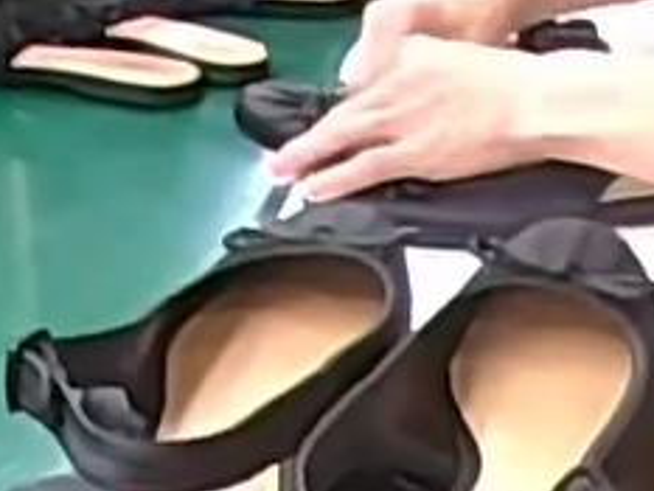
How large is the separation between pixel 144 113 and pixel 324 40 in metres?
0.228

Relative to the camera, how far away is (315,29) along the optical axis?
1340 millimetres

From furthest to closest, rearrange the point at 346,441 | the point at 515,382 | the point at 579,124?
the point at 579,124, the point at 515,382, the point at 346,441

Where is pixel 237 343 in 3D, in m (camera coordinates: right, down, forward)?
(-0.035, 0.039, 0.664)

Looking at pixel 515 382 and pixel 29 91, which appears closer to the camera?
pixel 515 382

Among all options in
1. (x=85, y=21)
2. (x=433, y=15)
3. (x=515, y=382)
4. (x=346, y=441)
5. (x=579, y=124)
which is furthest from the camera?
(x=85, y=21)

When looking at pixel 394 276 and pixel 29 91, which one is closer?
pixel 394 276

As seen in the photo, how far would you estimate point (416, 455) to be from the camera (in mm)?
572

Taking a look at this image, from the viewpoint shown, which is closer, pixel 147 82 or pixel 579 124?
pixel 579 124

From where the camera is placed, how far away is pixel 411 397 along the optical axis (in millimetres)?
575

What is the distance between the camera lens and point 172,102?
116.0 centimetres

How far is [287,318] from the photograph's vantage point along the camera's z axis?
0.668m

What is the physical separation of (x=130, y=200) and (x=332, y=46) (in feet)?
0.739

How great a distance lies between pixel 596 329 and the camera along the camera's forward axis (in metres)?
0.630

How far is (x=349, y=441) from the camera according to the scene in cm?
56.5

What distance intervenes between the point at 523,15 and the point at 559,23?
0.074ft

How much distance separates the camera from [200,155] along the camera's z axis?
118.0 centimetres

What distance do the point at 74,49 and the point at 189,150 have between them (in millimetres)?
109

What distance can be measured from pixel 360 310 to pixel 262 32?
0.661 metres

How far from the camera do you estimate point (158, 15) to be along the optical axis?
1251mm

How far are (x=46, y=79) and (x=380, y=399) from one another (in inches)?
26.32

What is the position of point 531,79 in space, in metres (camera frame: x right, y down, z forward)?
(0.104, -0.084, 0.847)

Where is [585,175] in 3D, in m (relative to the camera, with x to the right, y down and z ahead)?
(0.132, -0.036, 0.851)
